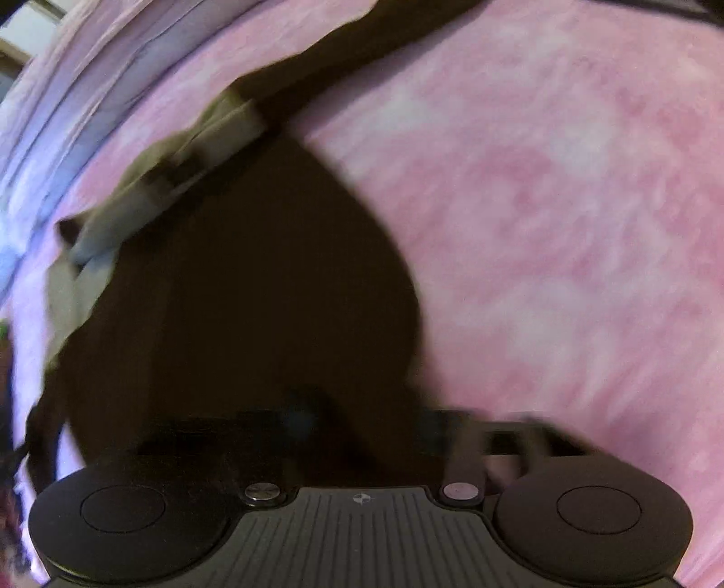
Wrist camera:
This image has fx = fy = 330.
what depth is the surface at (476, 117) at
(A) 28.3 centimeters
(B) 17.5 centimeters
(B) 17.5 centimeters
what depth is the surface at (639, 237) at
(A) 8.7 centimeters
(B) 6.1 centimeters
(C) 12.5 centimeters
(C) 12.5 centimeters
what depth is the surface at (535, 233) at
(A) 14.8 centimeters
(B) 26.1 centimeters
(A) 14.8 centimeters
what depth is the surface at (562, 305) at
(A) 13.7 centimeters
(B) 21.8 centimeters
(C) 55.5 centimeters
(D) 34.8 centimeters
(A) 13.7 centimeters
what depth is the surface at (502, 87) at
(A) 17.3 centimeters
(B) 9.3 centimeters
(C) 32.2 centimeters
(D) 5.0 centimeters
(A) 17.3 centimeters
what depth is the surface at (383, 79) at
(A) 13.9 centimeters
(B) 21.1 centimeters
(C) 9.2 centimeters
(B) 21.1 centimeters
